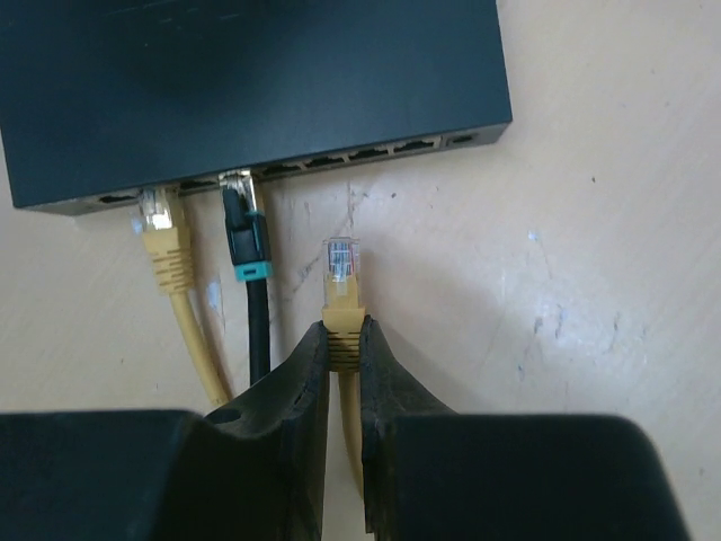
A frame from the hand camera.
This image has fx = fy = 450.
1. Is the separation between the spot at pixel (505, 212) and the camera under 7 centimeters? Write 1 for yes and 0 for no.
0
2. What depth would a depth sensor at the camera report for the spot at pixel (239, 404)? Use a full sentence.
From the lens, the spot at pixel (239, 404) is about 8.0 centimeters away.
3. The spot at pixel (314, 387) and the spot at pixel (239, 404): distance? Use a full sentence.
The distance separating the spot at pixel (314, 387) and the spot at pixel (239, 404) is roughly 1.6 centimeters.
